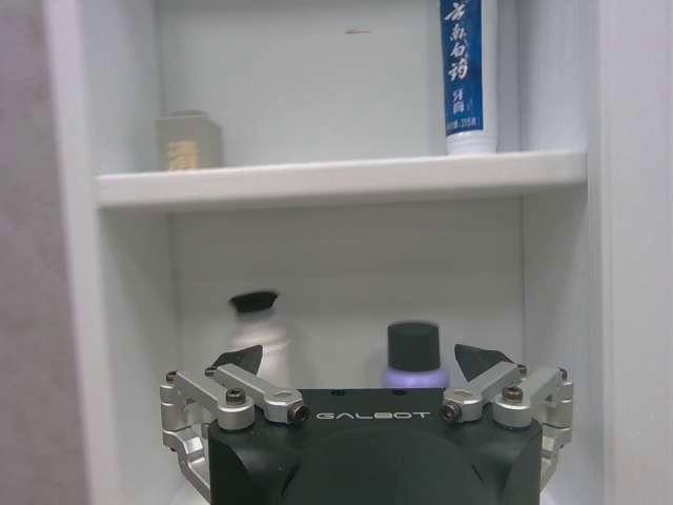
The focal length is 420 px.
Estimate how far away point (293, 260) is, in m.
0.32
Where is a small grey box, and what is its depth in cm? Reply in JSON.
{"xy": [189, 142], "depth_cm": 26.0}
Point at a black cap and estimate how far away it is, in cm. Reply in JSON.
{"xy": [411, 358], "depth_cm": 26.5}
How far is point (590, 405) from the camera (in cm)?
22.1
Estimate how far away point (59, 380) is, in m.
0.33
